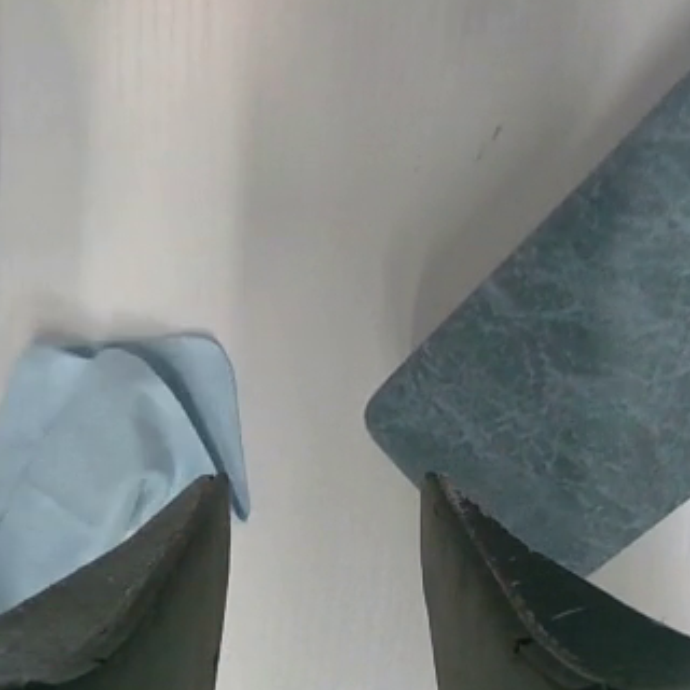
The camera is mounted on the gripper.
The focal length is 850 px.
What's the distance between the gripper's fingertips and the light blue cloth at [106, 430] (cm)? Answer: 14.4
